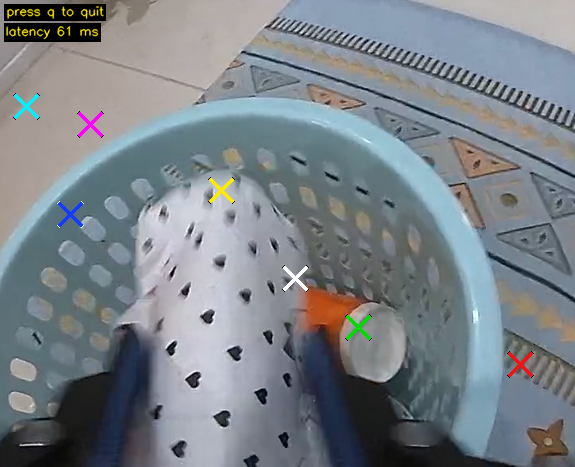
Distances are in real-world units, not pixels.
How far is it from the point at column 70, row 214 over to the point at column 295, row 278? I get 7.1 inches.
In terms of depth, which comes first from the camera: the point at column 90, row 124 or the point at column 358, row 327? The point at column 358, row 327 is the nearer one.
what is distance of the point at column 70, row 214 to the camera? About 10.8 inches from the camera.
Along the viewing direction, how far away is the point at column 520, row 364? The depth is 15.1 inches.
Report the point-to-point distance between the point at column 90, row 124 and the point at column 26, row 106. approx 14.2 inches
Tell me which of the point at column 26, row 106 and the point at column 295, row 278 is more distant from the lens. The point at column 26, row 106 is the farther one.
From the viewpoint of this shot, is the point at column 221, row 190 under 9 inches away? yes
